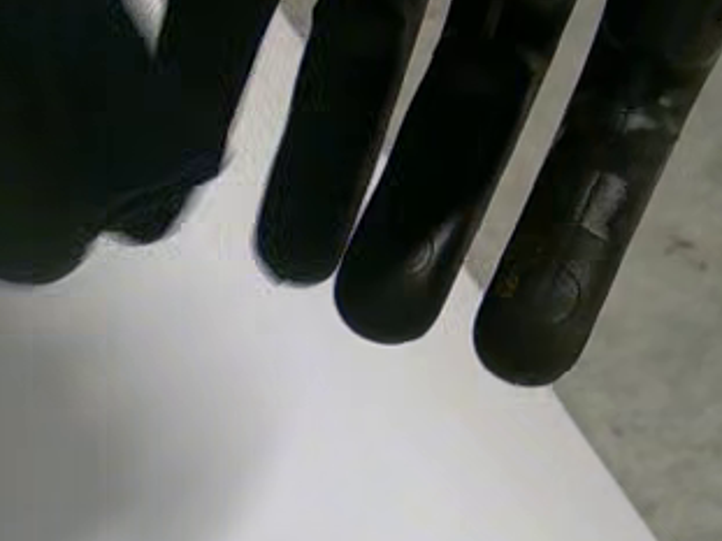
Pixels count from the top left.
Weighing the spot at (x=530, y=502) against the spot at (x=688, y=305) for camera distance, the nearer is the spot at (x=530, y=502).
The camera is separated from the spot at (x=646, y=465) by 585 mm.
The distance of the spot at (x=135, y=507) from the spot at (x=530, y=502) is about 269 mm.
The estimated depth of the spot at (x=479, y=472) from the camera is 405 mm.
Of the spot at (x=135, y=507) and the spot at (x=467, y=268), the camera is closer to the spot at (x=135, y=507).
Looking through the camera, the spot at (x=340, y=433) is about 318 mm away.
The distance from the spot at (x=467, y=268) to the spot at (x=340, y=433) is 283 mm.
